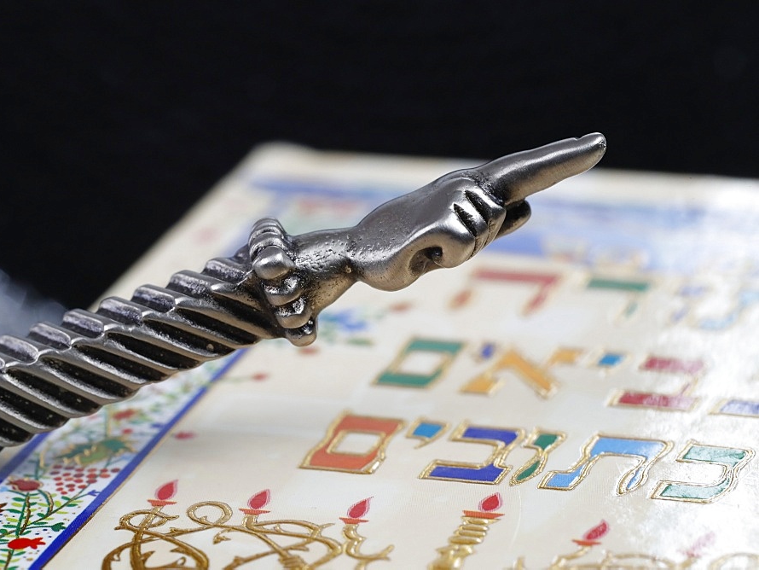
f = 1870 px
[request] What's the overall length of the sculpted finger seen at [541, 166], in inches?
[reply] approx. 0.6 inches
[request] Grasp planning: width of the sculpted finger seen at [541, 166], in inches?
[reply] approx. 0.2 inches
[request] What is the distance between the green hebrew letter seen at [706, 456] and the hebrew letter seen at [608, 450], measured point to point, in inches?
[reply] approx. 0.5 inches
